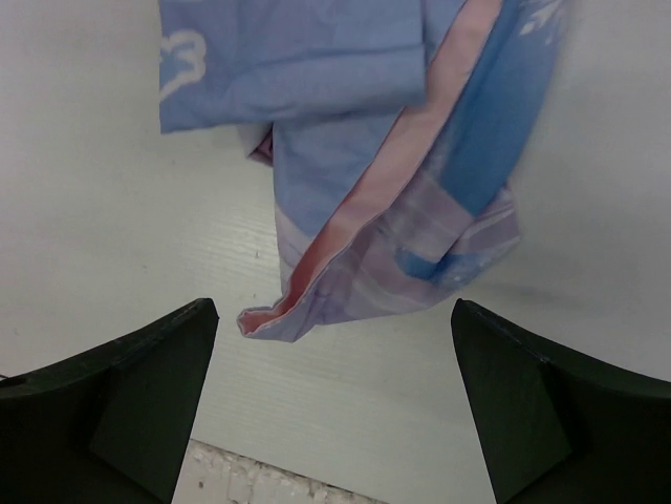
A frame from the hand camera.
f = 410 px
Seen from the camera, of pixel [541, 458] and pixel [34, 237] the further one is pixel [34, 237].
Pixel [262, 57] sits 187 mm from the camera.
Pixel [397, 363] appears at a camera distance of 248 mm.
Pixel [397, 363] and pixel [541, 458] sit about 166 mm from each other.
Along the camera's viewing axis, pixel [164, 23] is 188 mm out.
Seen from the camera, pixel [194, 146] lies at a depth of 246 mm.
The distance between the lens and pixel [209, 139] is 243 mm.
